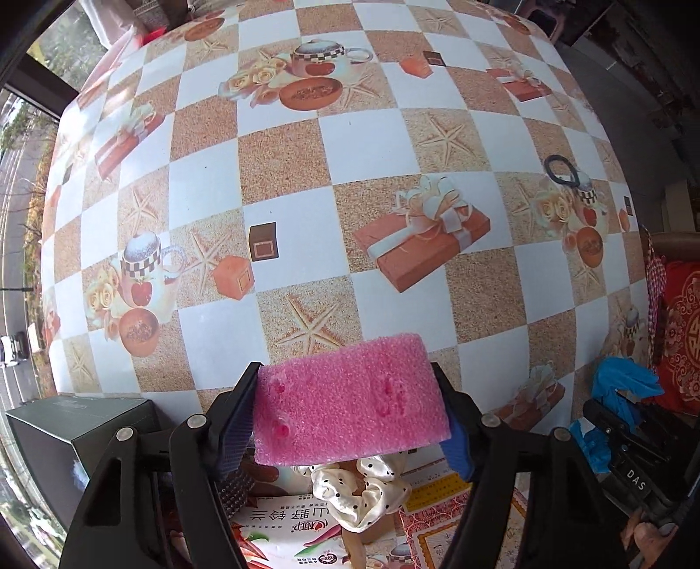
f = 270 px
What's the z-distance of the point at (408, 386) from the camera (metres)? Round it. 0.09m
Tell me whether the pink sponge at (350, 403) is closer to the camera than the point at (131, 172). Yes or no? yes
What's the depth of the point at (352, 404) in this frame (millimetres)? 88mm
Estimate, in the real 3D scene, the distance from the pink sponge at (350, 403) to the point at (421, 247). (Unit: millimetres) 128mm
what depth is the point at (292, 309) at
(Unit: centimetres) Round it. 18cm
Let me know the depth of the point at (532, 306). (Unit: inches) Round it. 7in
